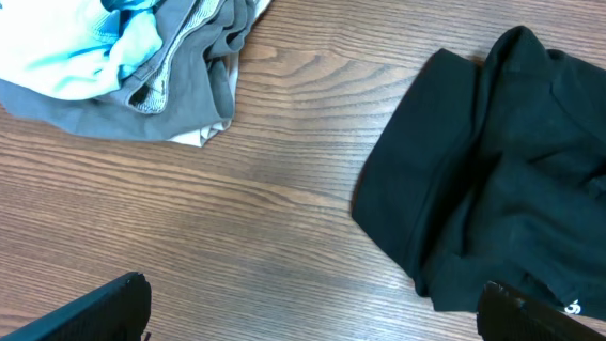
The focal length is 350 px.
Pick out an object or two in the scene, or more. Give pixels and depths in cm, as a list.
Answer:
- shirt (529, 190): 23.6 cm

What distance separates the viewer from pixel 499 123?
0.27 meters

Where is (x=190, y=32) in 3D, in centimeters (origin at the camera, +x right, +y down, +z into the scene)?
(-8.1, -9.9, 25.2)

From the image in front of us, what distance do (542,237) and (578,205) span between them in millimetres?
34

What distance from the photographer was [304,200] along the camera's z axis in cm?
31.2

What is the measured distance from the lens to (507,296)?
8.1cm

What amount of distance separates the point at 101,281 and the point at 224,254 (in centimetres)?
12.2

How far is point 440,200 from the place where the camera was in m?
0.29

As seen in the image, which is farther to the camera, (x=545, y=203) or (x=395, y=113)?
(x=395, y=113)

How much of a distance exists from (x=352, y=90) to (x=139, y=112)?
0.18m

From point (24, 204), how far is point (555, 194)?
45.9 cm

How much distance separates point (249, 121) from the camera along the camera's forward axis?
1.044 feet

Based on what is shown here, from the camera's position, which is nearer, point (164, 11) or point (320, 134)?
point (164, 11)

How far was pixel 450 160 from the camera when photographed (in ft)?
0.95

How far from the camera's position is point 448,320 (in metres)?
0.30

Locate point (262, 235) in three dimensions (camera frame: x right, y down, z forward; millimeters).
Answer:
(-36, 59, 315)

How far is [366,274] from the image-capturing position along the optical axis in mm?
305

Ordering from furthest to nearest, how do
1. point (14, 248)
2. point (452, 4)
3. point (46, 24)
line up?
point (14, 248), point (452, 4), point (46, 24)
